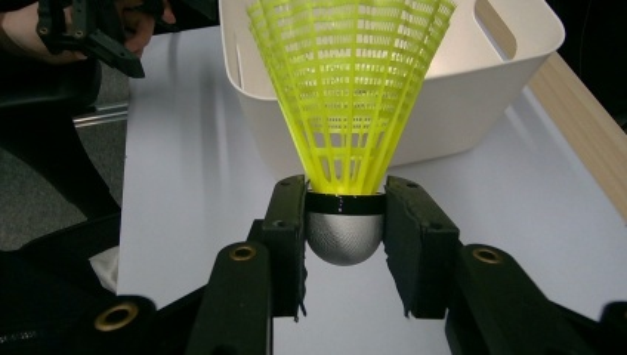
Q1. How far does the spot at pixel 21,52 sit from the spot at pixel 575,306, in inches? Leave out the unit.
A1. 22.8

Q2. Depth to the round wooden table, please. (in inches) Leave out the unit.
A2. Round wooden table not visible

